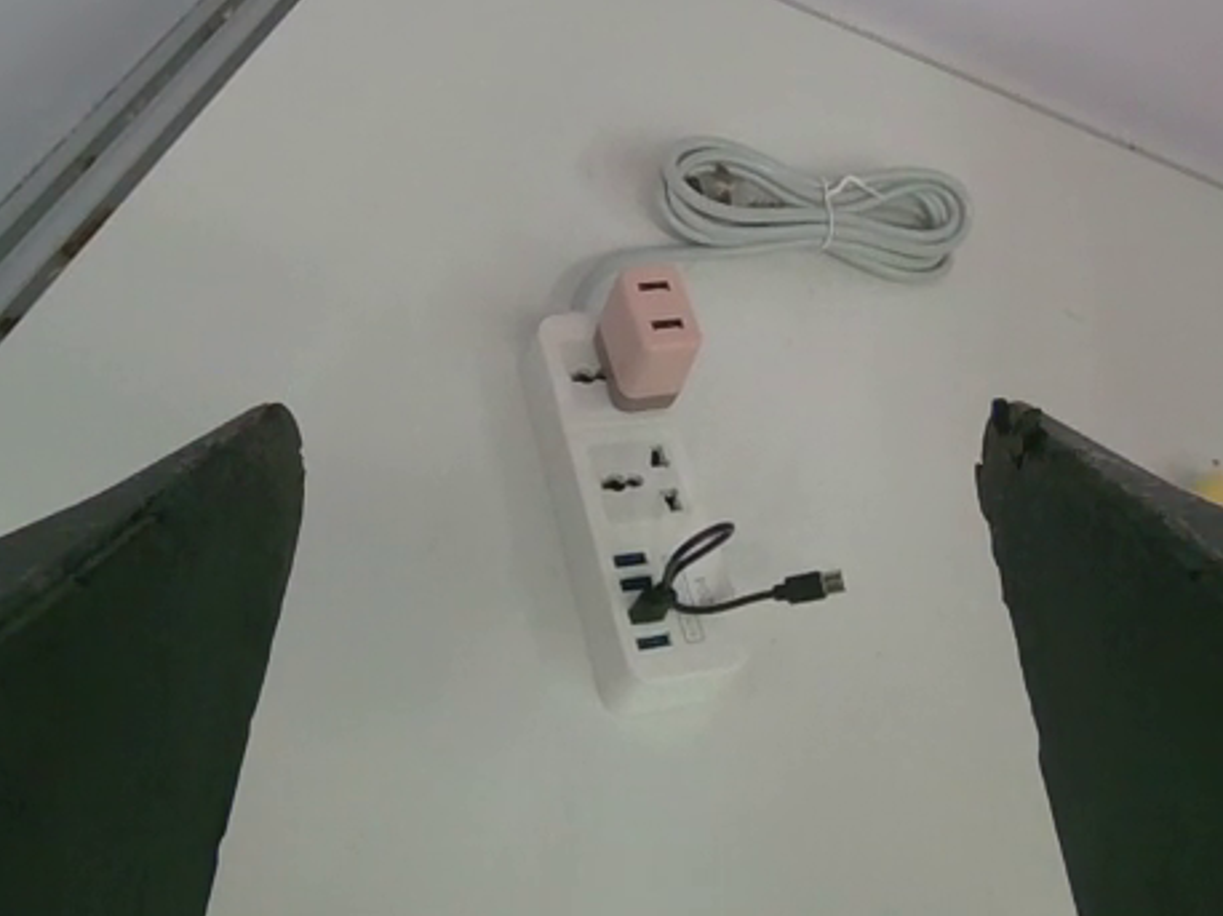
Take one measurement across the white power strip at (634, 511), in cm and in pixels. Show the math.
Actual span ~ 15.7 cm
Endpoints: (588, 316), (680, 703)
Span in the image = sqrt((680 - 588)**2 + (703 - 316)**2) = 398 px
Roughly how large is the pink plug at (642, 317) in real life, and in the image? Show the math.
Actual span ~ 5.6 cm
Endpoints: (629, 269), (667, 406)
Span in the image = sqrt((667 - 629)**2 + (406 - 269)**2) = 142 px
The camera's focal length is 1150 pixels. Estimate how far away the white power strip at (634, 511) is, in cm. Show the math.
Distance = focal length * actual span / span in the image = 1150 * 15.7 / 398 = 45.4 cm
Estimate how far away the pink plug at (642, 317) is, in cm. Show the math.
Distance = focal length * actual span / span in the image = 1150 * 5.6 / 142 = 45.4 cm
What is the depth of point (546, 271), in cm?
53.4
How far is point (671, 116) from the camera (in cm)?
63.2
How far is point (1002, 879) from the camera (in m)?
0.413
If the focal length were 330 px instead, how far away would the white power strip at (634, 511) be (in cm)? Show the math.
Distance = focal length * actual span / span in the image = 330 * 15.7 / 398 = 13.0 cm
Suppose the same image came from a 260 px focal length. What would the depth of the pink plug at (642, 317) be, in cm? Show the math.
Distance = focal length * actual span / span in the image = 260 * 5.6 / 142 = 10.3 cm
